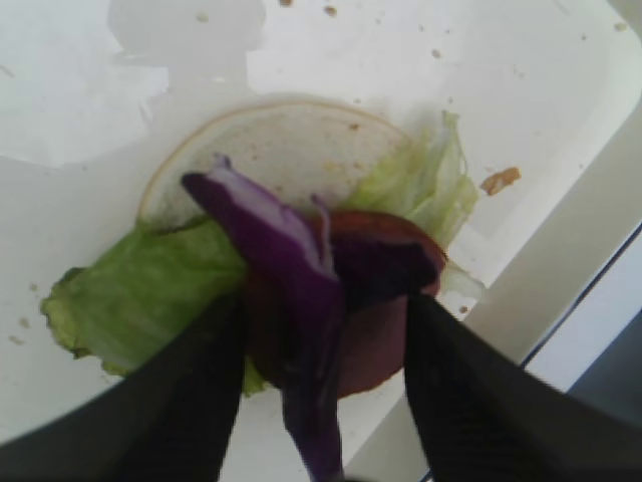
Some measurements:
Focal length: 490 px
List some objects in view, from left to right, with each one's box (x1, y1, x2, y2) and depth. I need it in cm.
white tray: [0, 0, 642, 481], 12.7 cm
green lettuce leaf: [41, 220, 245, 375], 11.8 cm
reddish brown meat slice: [244, 211, 446, 398], 12.5 cm
green lettuce leaf: [342, 111, 478, 249], 13.5 cm
brown food crumb: [480, 167, 522, 196], 16.2 cm

